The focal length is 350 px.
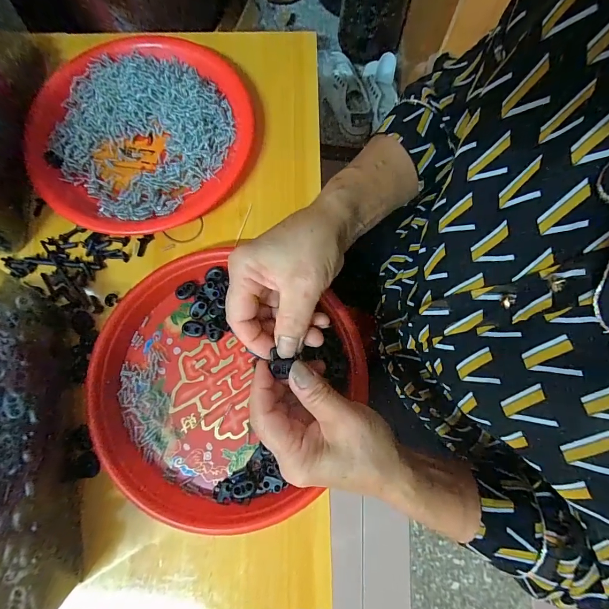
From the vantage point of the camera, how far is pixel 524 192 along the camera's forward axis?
0.194 metres

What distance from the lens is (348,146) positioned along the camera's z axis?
3.028 feet

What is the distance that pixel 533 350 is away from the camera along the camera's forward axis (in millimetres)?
196

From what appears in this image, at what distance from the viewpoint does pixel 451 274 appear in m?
0.234

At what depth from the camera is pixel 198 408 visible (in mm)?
326

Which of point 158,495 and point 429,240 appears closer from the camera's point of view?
point 429,240

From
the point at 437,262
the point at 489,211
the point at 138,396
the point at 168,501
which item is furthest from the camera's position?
the point at 138,396

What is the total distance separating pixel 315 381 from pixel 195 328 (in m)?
0.148

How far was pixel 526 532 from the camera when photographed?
0.244 m

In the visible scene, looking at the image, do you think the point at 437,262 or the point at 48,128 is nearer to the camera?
the point at 437,262

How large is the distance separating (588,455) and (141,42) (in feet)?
1.760

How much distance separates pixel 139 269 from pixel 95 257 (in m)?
0.046

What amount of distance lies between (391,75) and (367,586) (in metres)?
1.263

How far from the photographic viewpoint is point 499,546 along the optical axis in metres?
0.244

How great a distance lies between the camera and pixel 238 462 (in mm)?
316

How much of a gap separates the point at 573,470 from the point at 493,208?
0.485ft

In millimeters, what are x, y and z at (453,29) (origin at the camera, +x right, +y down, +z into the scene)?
(246, -456, 586)

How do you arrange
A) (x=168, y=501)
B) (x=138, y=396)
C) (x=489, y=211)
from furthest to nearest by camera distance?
(x=138, y=396) → (x=168, y=501) → (x=489, y=211)

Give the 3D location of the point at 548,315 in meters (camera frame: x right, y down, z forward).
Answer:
(0.131, 0.006, 0.190)

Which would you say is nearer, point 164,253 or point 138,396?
point 138,396

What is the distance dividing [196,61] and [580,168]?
39.2 centimetres

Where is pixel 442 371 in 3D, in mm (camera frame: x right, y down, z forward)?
(97, 47, 247)

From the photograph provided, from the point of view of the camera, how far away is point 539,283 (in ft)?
0.641
